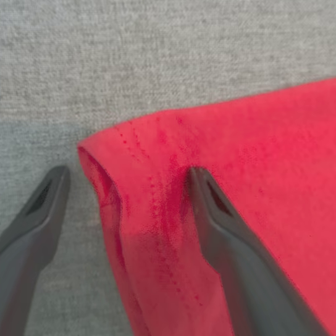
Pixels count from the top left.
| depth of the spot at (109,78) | 8.8 cm |
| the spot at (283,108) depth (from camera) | 10.6 cm |
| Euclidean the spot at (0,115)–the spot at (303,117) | 9.7 cm |
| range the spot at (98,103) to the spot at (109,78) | 0.8 cm |
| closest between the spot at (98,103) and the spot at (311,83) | the spot at (98,103) |
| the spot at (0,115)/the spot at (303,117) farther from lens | the spot at (303,117) |
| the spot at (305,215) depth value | 11.2 cm |
